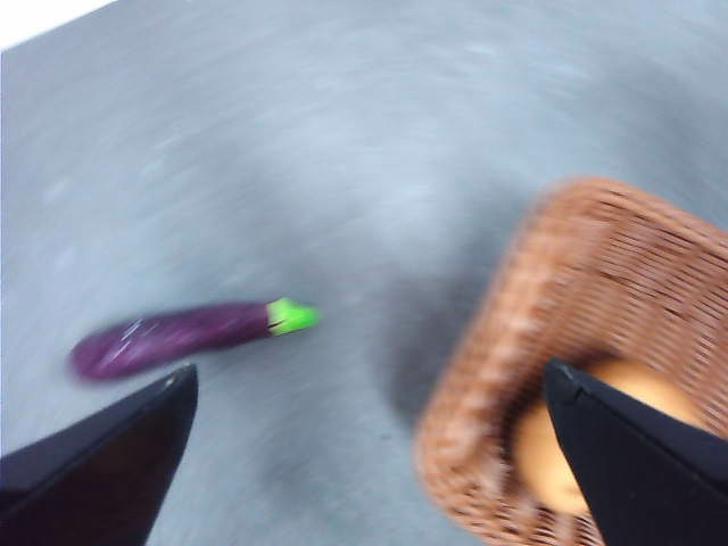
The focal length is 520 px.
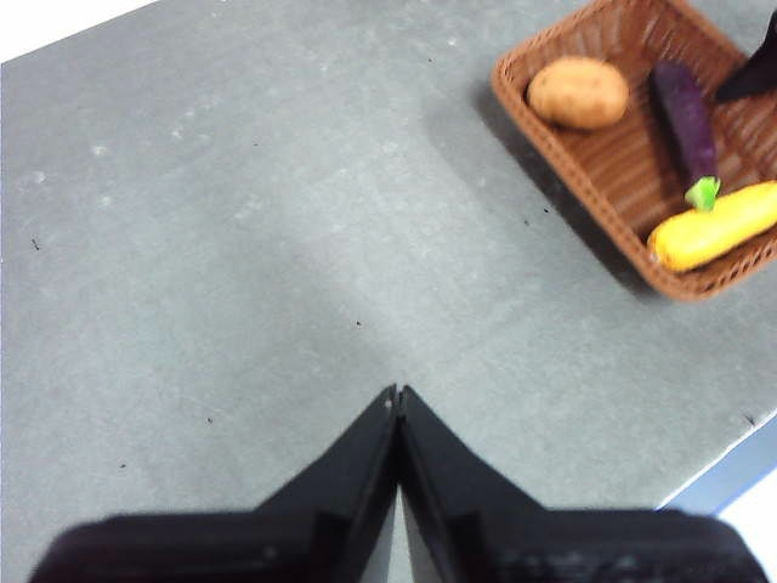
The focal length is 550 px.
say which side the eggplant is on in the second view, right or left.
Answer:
Right
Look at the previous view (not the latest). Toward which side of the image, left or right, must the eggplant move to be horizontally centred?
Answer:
Right
